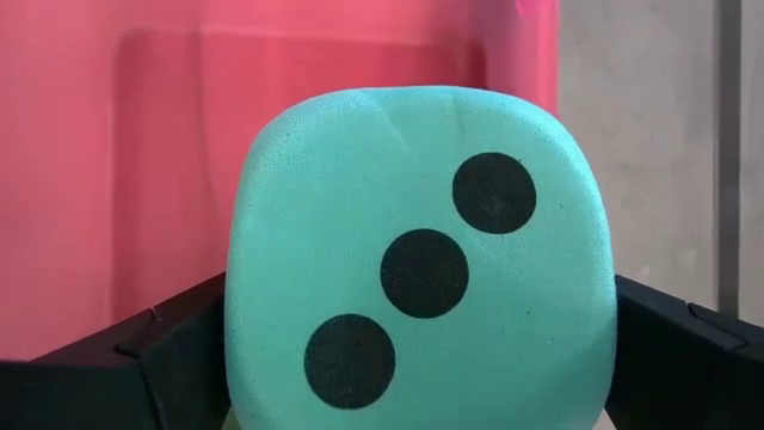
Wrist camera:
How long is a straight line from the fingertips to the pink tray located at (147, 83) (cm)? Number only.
15.7
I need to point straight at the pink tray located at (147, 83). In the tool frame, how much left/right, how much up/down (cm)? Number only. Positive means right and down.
[-11.7, -5.0]
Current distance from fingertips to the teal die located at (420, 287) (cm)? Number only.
3.4
